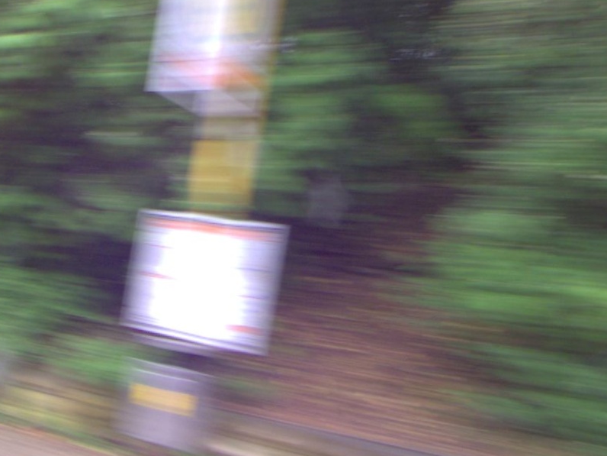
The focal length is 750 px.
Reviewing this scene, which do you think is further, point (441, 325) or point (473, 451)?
point (441, 325)

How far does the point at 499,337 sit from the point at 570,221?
1.01 m

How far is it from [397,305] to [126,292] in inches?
102

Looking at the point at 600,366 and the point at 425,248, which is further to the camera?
the point at 425,248

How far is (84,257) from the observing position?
24.0ft

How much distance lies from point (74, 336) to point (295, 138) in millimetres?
2704

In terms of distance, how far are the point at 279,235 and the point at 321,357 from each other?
1890 mm

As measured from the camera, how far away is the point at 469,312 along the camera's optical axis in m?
5.88

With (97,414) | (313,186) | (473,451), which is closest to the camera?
(473,451)

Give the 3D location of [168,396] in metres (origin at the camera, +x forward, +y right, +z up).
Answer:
(5.15, -0.94, -1.14)

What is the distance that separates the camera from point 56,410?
6067 millimetres

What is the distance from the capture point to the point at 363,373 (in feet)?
20.2

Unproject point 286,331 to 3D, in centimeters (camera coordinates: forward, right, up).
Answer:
(681, -16, -90)

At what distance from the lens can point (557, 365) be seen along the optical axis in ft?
16.7

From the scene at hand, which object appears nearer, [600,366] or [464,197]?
[600,366]

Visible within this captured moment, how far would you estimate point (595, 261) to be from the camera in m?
5.54

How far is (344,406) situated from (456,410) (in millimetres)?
800

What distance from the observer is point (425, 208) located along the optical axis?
8692 millimetres

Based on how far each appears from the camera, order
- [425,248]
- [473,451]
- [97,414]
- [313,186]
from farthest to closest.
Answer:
[313,186] > [425,248] > [97,414] > [473,451]

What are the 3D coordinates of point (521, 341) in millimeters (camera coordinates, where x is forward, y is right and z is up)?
(5866, 1566, -811)

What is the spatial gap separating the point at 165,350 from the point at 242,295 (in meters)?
0.71

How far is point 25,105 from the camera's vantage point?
6035 millimetres

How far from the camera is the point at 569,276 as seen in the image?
503 cm
